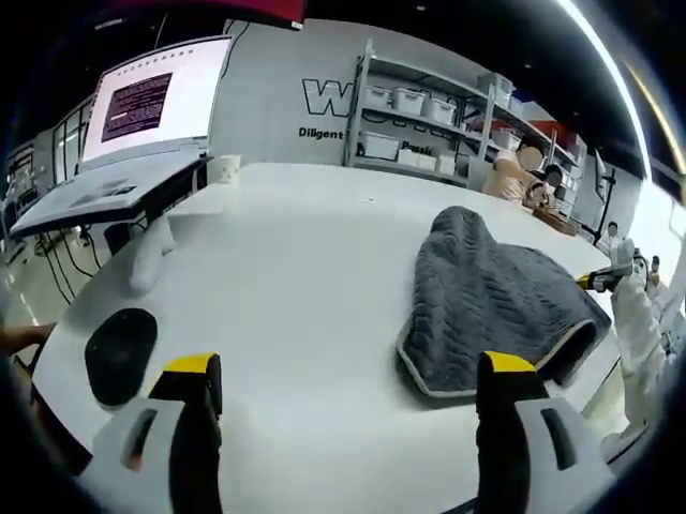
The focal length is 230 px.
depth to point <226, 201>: 454 millimetres
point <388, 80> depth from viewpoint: 2121 millimetres
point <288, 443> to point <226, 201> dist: 488 millimetres
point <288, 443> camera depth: 102 millimetres
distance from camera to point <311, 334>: 187 millimetres
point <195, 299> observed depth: 195 millimetres
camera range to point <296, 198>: 513 millimetres
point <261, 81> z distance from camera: 1910 millimetres
